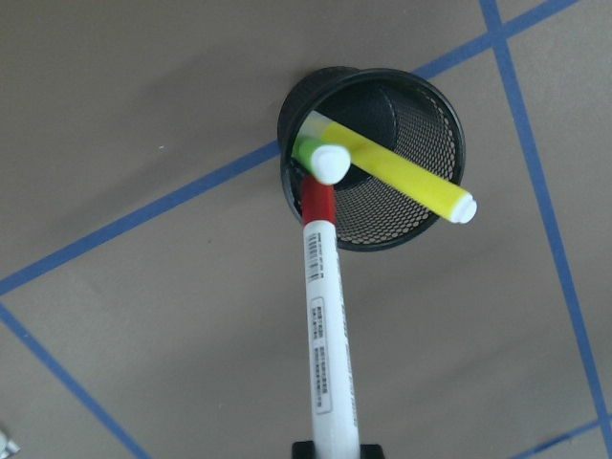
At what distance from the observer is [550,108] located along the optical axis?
1.023ft

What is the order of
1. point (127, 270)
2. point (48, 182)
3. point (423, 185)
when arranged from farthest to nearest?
point (127, 270)
point (48, 182)
point (423, 185)

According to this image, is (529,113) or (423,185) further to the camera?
(529,113)

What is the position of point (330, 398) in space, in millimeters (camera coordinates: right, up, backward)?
(8, -56, -149)

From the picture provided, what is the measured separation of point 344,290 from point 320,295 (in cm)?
18.0

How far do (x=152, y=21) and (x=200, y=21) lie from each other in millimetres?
28

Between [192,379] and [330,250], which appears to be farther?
[192,379]

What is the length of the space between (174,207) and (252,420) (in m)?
0.206

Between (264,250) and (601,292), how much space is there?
291 millimetres

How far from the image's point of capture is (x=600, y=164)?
0.333 meters

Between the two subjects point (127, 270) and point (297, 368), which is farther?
point (297, 368)

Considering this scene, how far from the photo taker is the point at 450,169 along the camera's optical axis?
0.732 ft

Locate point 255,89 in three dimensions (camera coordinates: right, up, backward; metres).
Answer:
(-0.032, 0.091, -0.285)

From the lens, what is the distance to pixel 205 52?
10.77 inches

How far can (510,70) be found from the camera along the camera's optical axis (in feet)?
0.979

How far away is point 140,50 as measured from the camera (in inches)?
10.60

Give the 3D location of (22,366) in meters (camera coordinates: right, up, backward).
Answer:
(-0.222, -0.106, -0.346)

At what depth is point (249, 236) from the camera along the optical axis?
324mm

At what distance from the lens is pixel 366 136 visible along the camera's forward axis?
302 millimetres

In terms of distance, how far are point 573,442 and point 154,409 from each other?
413 millimetres

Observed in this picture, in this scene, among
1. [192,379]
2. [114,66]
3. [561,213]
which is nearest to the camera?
[114,66]

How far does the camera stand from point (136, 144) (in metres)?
0.291

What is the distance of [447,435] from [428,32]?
0.358 m
